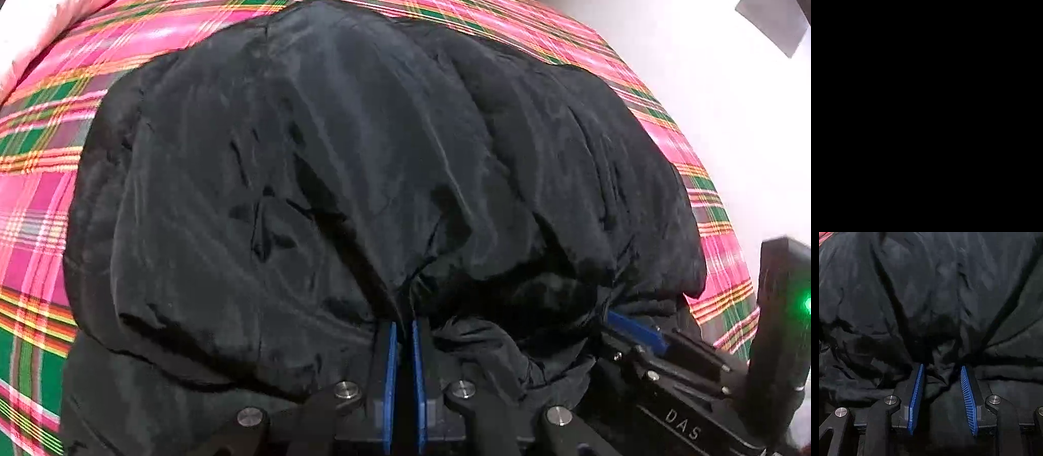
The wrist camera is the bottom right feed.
Question: is the point at (885, 385) closer than 80 millimeters to the camera
Return a boolean.
Answer: False

Question: What's the length of the vector from the point at (1010, 322) to the point at (892, 382)? I need it in mm.
Answer: 92 millimeters

Question: I'm wondering how far the point at (991, 353) is from the point at (907, 350). I need it in mm.
Answer: 56 millimeters

Question: Checking: how far is the point at (1012, 331) from my camera right now? I need it in mm.
Answer: 99 millimeters

Question: Which one is less deep in the scene, the point at (898, 431) or the point at (991, 353)?
Answer: The point at (898, 431)

